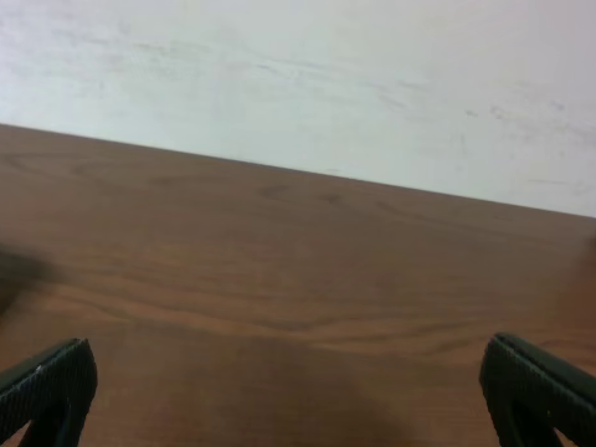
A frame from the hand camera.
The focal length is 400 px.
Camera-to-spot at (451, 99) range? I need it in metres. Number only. 0.567
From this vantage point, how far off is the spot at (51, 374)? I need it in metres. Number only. 0.078
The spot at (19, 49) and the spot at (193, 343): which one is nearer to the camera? spot at (193, 343)
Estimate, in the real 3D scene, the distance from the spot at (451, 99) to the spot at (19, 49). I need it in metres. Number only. 0.594
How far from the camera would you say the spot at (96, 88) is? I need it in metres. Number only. 0.553
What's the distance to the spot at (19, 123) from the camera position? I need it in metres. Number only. 0.577
